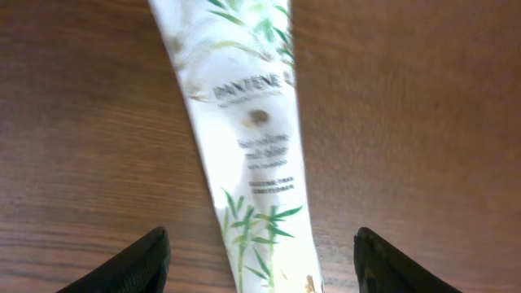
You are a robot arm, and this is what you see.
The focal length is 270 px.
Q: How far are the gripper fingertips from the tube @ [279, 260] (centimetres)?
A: Around 8.0 cm to the tube @ [279, 260].
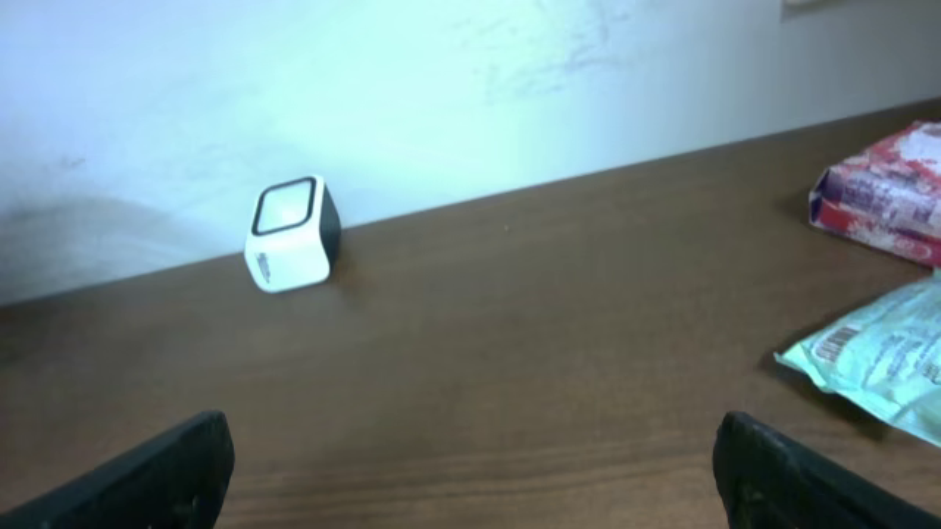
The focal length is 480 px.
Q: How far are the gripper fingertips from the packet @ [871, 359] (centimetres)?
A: Around 25.5 cm to the packet @ [871, 359].
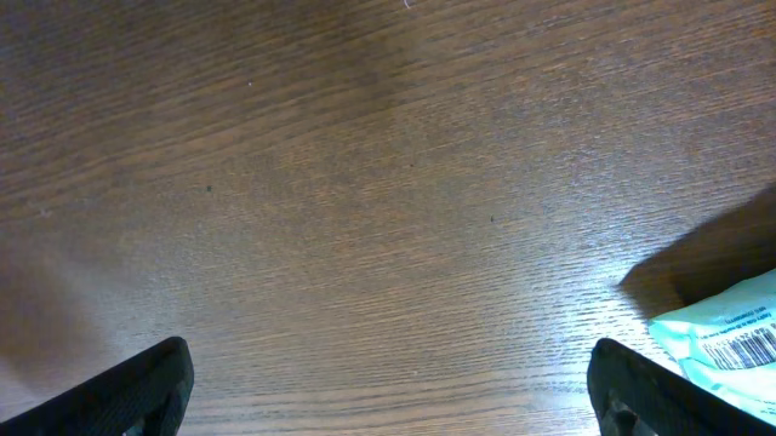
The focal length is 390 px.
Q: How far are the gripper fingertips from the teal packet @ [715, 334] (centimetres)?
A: Around 14.9 cm to the teal packet @ [715, 334].
